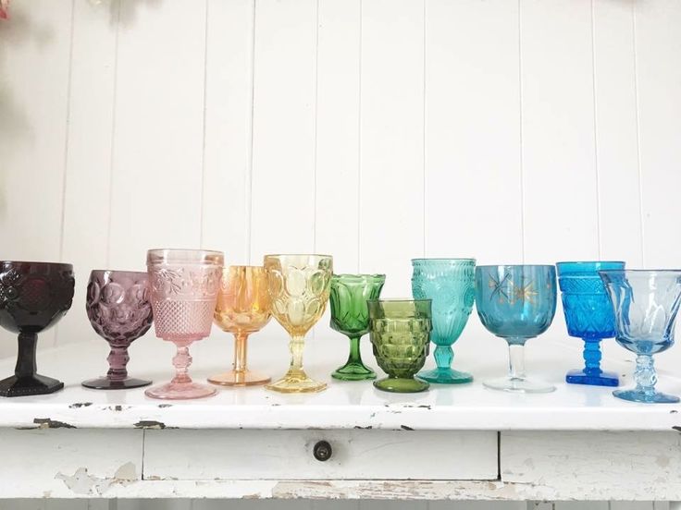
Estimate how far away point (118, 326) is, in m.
0.668
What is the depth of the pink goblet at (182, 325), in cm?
63.3
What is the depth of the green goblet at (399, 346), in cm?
65.5
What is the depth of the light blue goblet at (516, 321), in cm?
68.5
